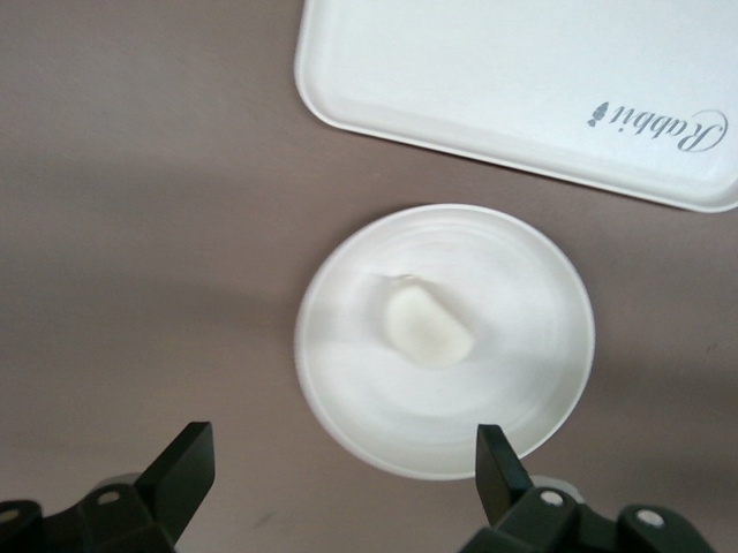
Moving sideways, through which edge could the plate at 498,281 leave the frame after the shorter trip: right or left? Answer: Right.
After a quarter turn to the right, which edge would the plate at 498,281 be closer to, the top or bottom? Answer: Bottom.
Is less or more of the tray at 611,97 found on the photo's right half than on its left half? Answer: More.
